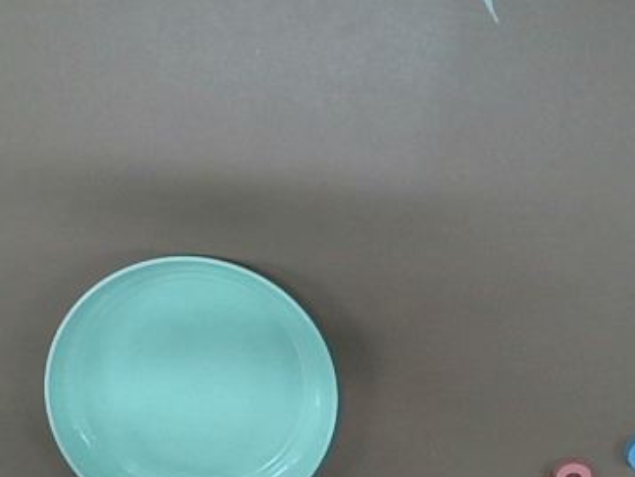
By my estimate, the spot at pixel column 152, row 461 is 0.485 metres from the camera.
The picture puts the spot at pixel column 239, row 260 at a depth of 0.464 metres.
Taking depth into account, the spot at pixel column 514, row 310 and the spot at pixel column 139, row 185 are 0.266 metres apart.
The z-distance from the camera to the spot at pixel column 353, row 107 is 0.448 metres.
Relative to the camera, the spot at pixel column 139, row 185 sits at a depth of 0.451 metres.
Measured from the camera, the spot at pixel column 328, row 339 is 0.477 metres away.
